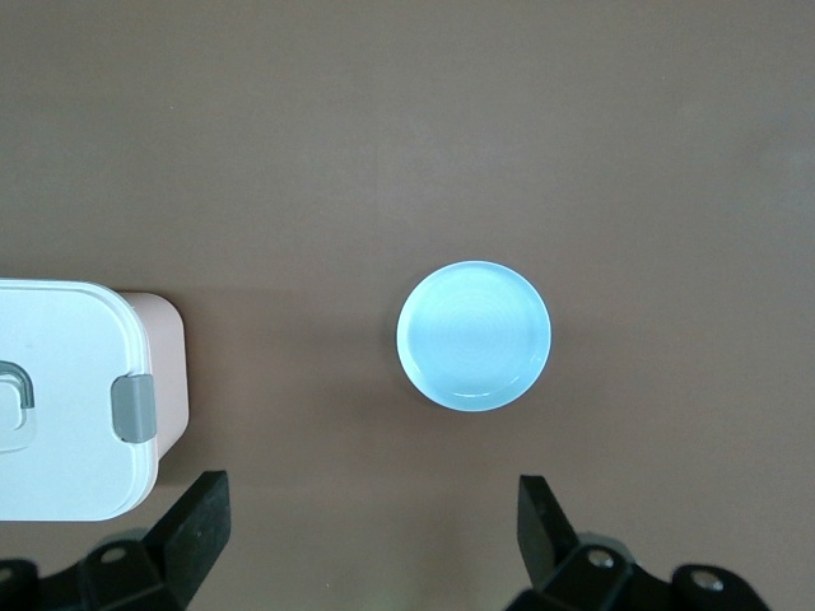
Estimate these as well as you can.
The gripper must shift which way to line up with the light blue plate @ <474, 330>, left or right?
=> Pretty sure it's right.
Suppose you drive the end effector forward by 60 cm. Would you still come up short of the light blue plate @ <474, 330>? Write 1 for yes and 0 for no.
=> 0
